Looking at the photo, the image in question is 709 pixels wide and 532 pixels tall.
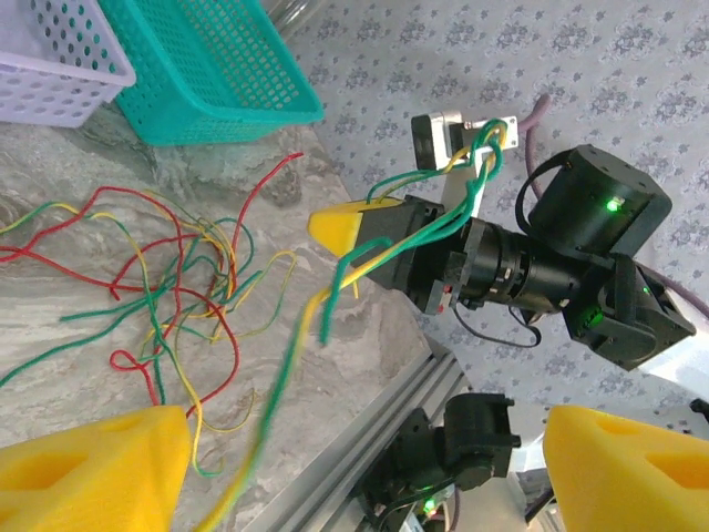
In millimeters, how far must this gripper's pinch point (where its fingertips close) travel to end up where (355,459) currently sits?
433

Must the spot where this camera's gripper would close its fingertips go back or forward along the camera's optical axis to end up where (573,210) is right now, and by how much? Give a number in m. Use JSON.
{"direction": "forward", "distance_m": 0.189}

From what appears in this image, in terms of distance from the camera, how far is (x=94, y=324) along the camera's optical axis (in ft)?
1.067

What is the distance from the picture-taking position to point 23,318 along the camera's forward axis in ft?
0.950

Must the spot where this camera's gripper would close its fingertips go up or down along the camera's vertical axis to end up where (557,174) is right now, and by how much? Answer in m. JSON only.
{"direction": "up", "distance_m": 0.097}

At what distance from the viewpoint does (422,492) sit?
48.9 cm

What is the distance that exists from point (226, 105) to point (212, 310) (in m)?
0.334

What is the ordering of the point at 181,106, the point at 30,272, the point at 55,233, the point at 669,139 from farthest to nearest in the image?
the point at 669,139 → the point at 181,106 → the point at 55,233 → the point at 30,272

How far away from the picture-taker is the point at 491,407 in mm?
472

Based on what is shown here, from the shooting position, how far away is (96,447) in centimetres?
7.2

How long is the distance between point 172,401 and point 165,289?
0.097 metres

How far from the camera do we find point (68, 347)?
11.90 inches

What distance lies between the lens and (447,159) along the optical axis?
28.8 cm

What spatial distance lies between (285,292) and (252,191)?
14.3 centimetres

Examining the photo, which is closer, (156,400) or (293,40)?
(156,400)

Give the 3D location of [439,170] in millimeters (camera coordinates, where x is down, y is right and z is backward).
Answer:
(-64, 53, -290)

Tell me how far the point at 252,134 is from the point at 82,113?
225 mm

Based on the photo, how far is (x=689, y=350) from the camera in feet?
1.090

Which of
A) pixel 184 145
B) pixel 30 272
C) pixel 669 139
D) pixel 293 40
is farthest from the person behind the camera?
pixel 293 40

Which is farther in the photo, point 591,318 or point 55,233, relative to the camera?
point 55,233

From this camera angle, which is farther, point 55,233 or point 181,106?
point 181,106

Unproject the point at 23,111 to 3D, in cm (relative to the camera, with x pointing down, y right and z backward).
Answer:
(-12.1, -26.3, -33.6)

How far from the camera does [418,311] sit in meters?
0.839

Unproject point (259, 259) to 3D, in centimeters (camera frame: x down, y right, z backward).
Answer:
(-0.8, -11.8, -51.1)

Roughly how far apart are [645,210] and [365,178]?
24.17 inches

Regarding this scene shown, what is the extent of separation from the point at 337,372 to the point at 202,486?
0.219m

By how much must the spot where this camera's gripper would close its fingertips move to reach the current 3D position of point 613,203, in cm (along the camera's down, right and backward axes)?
(-7.5, 15.8, -17.8)
